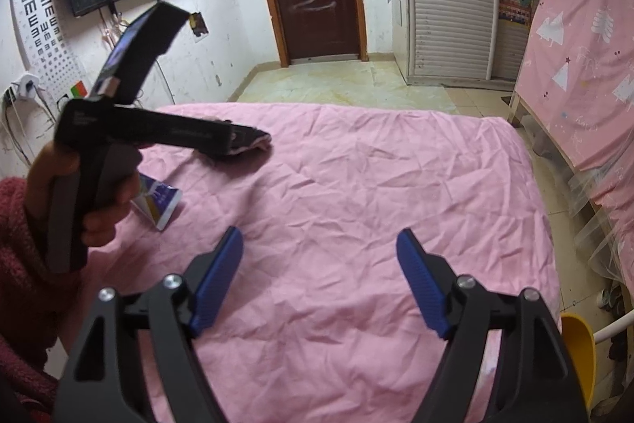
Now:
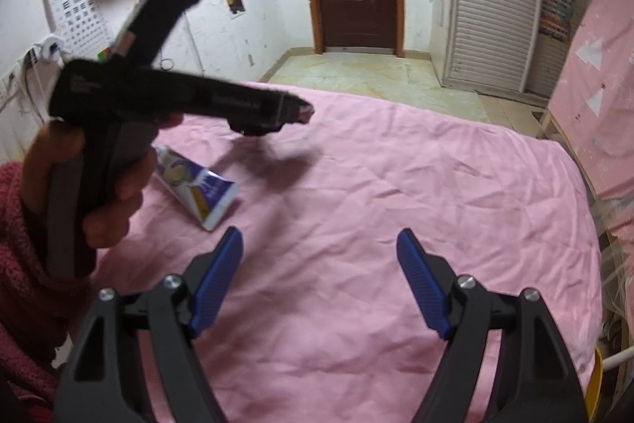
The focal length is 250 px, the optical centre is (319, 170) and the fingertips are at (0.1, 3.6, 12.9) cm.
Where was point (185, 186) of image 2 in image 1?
[142, 195]
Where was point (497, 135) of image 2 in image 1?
[421, 118]
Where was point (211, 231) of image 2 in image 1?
[162, 231]
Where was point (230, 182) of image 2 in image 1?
[176, 190]
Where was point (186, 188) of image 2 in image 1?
[142, 197]
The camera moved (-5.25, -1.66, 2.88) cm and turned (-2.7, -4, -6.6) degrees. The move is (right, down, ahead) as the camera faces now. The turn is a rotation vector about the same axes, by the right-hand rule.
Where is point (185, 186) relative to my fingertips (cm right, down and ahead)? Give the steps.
Same point in image 1: (142, 195)
Lens distortion: large, but it mostly cancels out here
With the camera's turn undone = (142, 195) rotated by (2.7, 4, 6.6) degrees = (166, 164)
Disparity in y = 164 − 186 = -22 px
Pixels from centre = 164 − 170 = -6 px
Depth = (focal length × move down − pixels from centre × move ahead) / disparity = (250 × (-1.66) − (-6) × 2.88) / (-22) = (-415 − (-17.28)) / (-22) = -397.72 / (-22) = 18.1 cm
Right of the camera ≈ -10.8 cm
Down from the camera ≈ 1.2 cm
From the fingertips = (right, down, depth) − fingertips = (-10.8, 1.2, 18.1) − (0.1, 3.6, 12.9) = (-10.9, -2.4, 5.2) cm
Between the fingers? no
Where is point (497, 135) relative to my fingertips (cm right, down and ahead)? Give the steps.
Same point in image 1: (421, 118)
Lens distortion: too large to triangulate
Depth by eye ≈ 21.3 cm
Right of the camera ≈ 18.8 cm
Down from the camera ≈ -3.8 cm
From the fingertips = (right, down, depth) − fingertips = (18.8, -3.8, 21.3) − (0.1, 3.6, 12.9) = (18.7, -7.4, 8.4) cm
Between the fingers? no
